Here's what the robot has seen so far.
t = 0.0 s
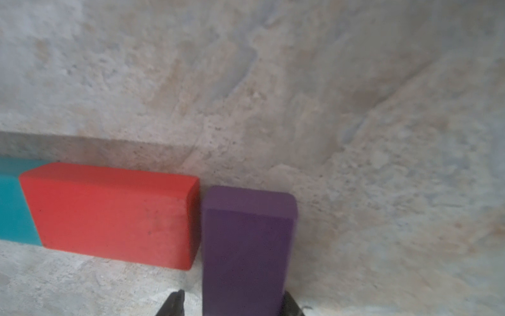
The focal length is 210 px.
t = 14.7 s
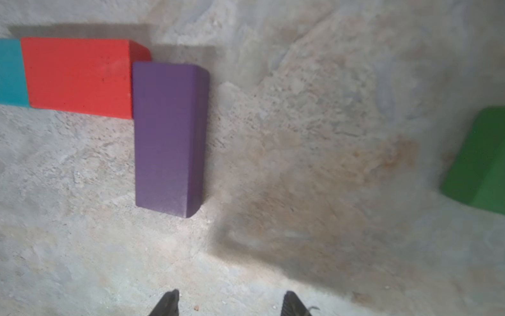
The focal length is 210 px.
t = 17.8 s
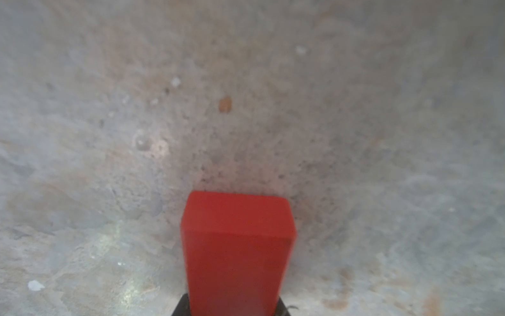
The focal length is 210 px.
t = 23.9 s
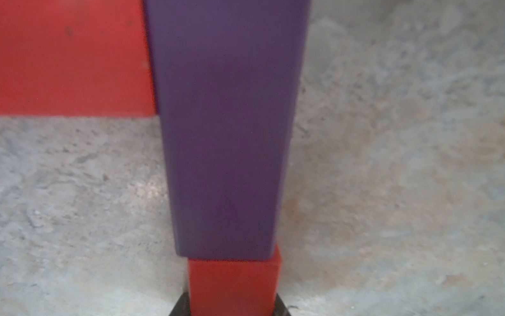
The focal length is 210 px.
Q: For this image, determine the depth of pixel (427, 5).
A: approximately 6.0 cm
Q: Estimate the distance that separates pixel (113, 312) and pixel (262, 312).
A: approximately 7.5 cm
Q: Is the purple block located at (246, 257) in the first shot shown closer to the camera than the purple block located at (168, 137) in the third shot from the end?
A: yes
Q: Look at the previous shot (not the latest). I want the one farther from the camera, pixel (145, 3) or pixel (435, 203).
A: pixel (435, 203)
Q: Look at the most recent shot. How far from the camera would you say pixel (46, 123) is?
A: approximately 5.8 cm
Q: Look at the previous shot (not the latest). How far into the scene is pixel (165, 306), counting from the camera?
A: approximately 9.6 cm
